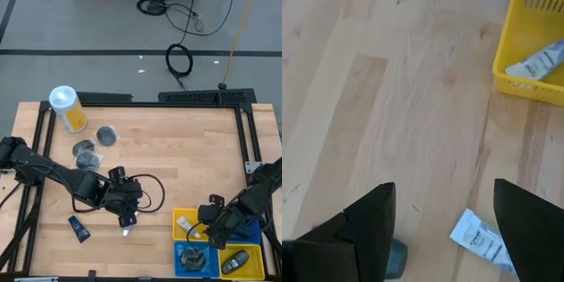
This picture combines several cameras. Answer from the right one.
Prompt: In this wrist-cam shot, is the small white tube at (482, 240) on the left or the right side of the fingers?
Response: right

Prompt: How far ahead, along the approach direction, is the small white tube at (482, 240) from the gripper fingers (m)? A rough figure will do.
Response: 0.11

